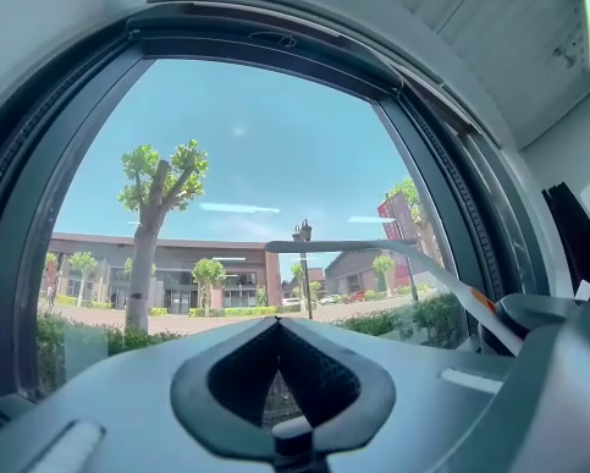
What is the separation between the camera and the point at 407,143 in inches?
17.64

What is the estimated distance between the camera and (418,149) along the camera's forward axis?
42.2cm

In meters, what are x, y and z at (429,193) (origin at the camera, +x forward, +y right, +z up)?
(0.402, 0.335, 0.102)

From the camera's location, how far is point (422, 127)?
0.41 m

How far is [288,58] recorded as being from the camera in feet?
1.12

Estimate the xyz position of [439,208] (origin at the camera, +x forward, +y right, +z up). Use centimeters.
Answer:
(38.1, 34.4, 6.3)

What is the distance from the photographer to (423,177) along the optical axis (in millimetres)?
416

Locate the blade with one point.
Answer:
[347,247]

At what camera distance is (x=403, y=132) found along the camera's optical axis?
455 mm

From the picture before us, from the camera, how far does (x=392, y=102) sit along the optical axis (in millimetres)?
474

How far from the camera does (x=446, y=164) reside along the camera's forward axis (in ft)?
1.19
